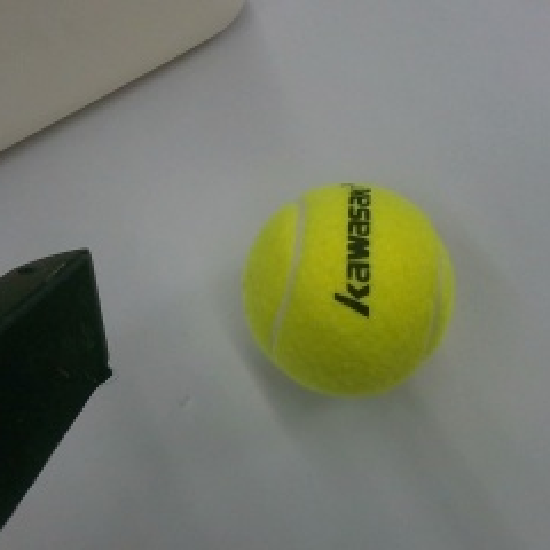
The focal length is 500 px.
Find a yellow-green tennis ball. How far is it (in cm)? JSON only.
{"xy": [349, 283], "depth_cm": 13.2}
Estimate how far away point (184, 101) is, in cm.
23.1
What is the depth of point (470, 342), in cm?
19.1
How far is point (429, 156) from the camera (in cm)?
22.0
